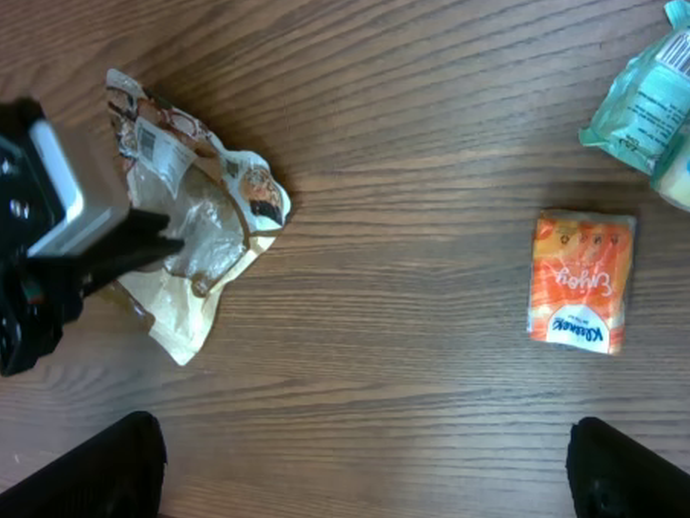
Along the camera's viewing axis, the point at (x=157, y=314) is 16 inches out.
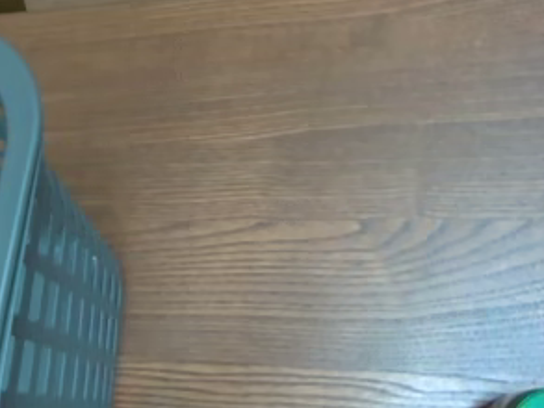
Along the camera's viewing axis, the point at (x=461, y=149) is 21 inches out.
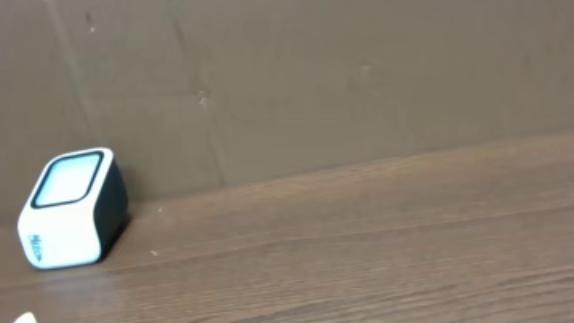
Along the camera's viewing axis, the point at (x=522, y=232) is 17 inches out.
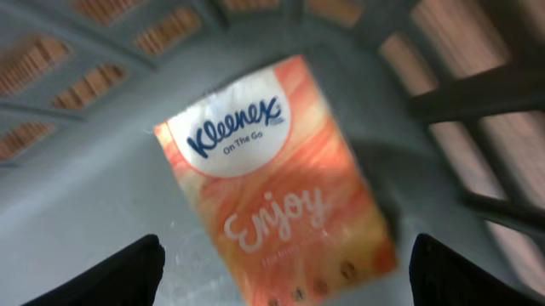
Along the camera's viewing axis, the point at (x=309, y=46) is 5 inches out.
